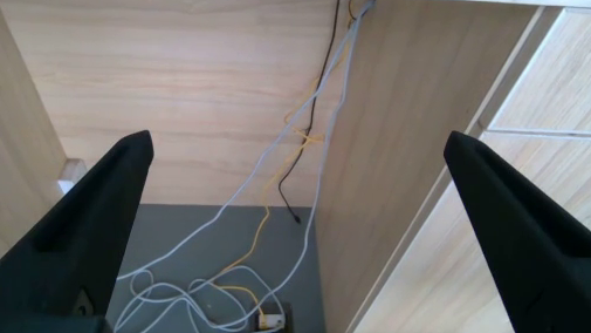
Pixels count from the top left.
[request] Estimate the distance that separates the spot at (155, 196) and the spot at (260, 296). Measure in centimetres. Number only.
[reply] 45.6
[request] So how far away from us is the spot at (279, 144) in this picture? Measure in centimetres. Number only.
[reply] 109.3
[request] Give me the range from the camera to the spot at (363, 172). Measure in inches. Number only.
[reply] 30.7
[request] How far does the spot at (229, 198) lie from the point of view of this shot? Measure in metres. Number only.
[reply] 1.261
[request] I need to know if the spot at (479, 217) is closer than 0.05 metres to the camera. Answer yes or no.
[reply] No
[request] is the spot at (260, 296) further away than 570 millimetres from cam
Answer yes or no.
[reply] Yes
